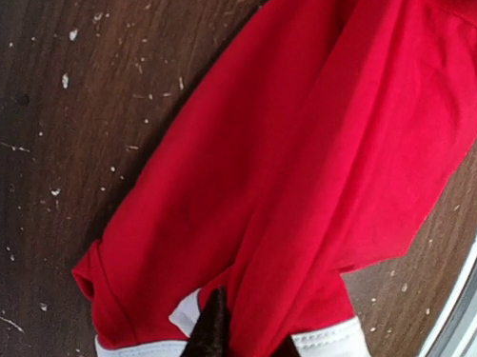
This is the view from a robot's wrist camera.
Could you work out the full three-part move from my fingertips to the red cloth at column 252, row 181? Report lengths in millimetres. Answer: It needs 4 mm to the right, 27 mm up and 31 mm forward.
